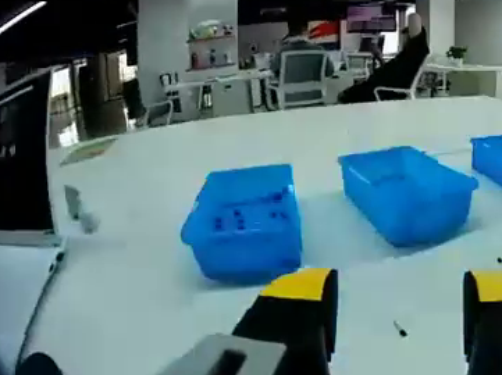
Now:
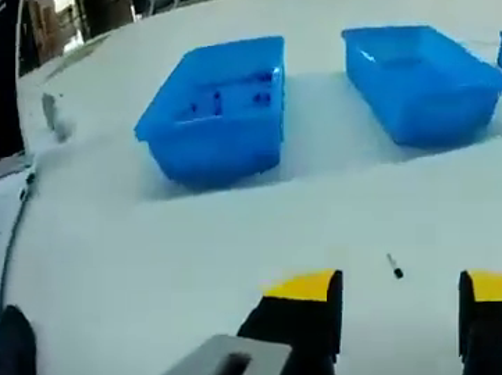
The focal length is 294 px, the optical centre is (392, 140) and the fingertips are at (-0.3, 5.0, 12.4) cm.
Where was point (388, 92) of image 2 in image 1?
[381, 205]
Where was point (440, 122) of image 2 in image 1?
[426, 225]
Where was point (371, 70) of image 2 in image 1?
[366, 189]
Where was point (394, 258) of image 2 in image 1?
[399, 324]
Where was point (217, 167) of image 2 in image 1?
[249, 268]
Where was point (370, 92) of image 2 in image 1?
[366, 205]
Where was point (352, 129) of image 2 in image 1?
[354, 235]
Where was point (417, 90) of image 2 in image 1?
[405, 202]
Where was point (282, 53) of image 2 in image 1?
[292, 178]
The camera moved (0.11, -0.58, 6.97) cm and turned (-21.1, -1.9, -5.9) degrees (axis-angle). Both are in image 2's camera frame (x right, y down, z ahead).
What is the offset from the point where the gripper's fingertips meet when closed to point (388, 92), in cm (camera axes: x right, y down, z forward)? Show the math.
In image 1: (381, 205)
Lens distortion: small
Without the rotation = (381, 205) rotated by (21.1, 1.9, 5.9) degrees = (390, 95)
Shift in y = 95 − 92 = 3 px, too small to triangulate
Depth ≈ 24.1 cm
Right of the camera = (x − centre x) × depth ÷ focal length = (388 − 392) × 24.1 ÷ 294 = -0.3 cm
Down from the camera = (y − centre y) × depth ÷ focal length = (92 − 140) × 24.1 ÷ 294 = -3.9 cm
From the fingertips = (right, down, depth) − fingertips = (-0.3, -3.9, 24.1) − (-0.3, 5.0, 12.4) = (0.0, -8.9, 11.7) cm
If I closed now, would that point be between the fingertips? no
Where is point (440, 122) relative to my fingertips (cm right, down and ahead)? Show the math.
In image 1: (426, 225)
Lens distortion: too large to triangulate
Depth ≈ 25.1 cm
Right of the camera = (x − centre x) × depth ÷ focal length = (440 − 392) × 25.1 ÷ 294 = 4.1 cm
Down from the camera = (y − centre y) × depth ÷ focal length = (122 − 140) × 25.1 ÷ 294 = -1.5 cm
From the fingertips = (right, down, depth) − fingertips = (4.1, -1.5, 25.1) − (-0.3, 5.0, 12.4) = (4.4, -6.5, 12.7) cm
If I closed now, would that point be between the fingertips? no
